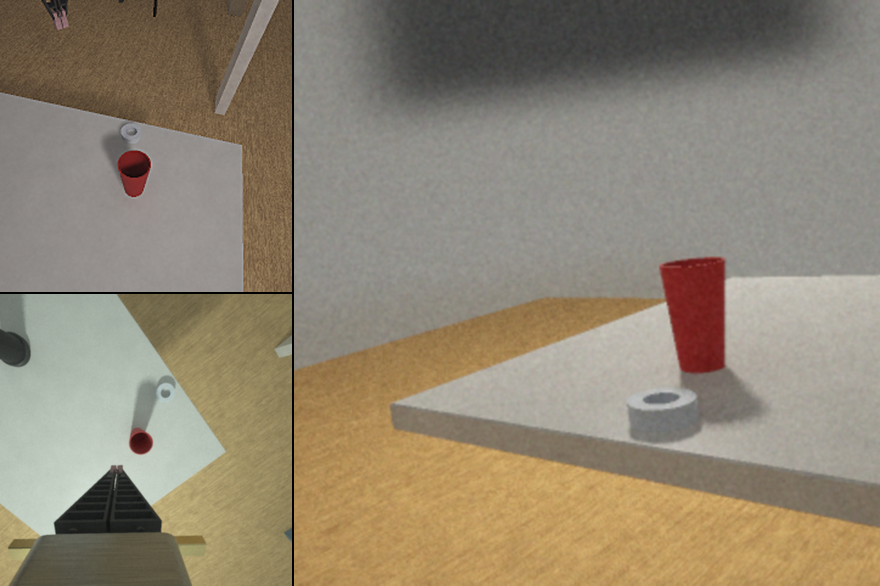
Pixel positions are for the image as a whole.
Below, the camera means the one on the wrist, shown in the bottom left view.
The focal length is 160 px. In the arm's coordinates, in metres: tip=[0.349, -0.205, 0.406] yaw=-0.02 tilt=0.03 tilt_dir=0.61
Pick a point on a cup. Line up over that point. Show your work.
Cup: at (140, 441)
Spot straight below the gripper: (119, 419)
Error right in the picture ≈ 0.067 m
Error up in the picture ≈ -0.072 m
Picture right, in the arm's axes = (cos(yaw), sin(yaw)) = (cos(-0.02), sin(-0.02)) = (1.000, -0.020)
Picture up, in the arm's axes = (-sin(yaw), cos(yaw)) = (0.020, 1.000)
Move = error right * picture right + error up * picture up = 0.067 * (1.000, -0.020) + (-0.072) * (0.020, 1.000) = (0.066, -0.073) m
Target = tip + move = (0.349, -0.205) + (0.066, -0.073) = (0.415, -0.278) m
Distance to move = sqrt(0.066^2 + (-0.073)^2) = 0.098 m
Already lined up (within 0.02 m)? 0.098 >= 0.02, so no
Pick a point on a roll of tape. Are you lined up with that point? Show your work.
Roll of tape: at (170, 394)
Spot straight below the gripper: (119, 419)
Error right in the picture ≈ 0.163 m
Error up in the picture ≈ 0.084 m
Picture right, in the arm's axes = (cos(yaw), sin(yaw)) = (cos(-0.02), sin(-0.02)) = (1.000, -0.020)
Picture up, in the arm's axes = (-sin(yaw), cos(yaw)) = (0.020, 1.000)
Move = error right * picture right + error up * picture up = 0.163 * (1.000, -0.020) + 0.084 * (0.020, 1.000) = (0.165, 0.081) m
Target = tip + move = (0.349, -0.205) + (0.165, 0.081) = (0.514, -0.124) m
Distance to move = sqrt(0.165^2 + 0.081^2) = 0.184 m
Lined up (within 0.02 m)? 0.184 >= 0.02, so no
